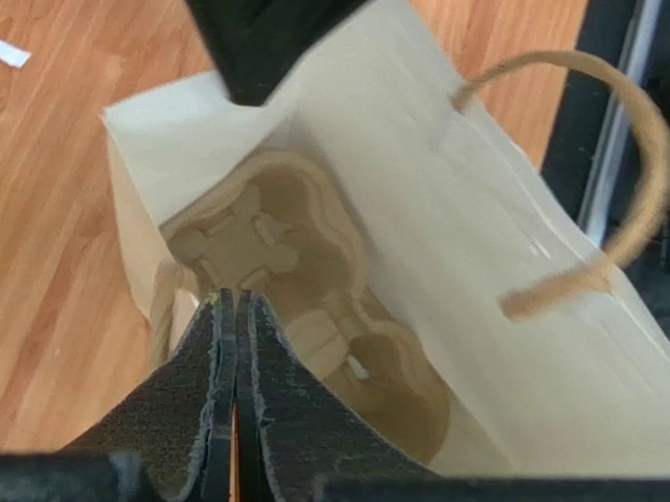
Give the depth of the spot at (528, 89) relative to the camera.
0.558 m
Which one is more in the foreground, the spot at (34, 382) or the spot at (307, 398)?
The spot at (307, 398)
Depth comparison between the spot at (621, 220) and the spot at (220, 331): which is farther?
The spot at (621, 220)
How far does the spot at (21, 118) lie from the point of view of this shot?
0.508 m
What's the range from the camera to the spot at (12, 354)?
0.473 m
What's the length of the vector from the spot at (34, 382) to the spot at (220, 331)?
0.397 m
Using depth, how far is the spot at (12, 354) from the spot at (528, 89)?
0.385 m
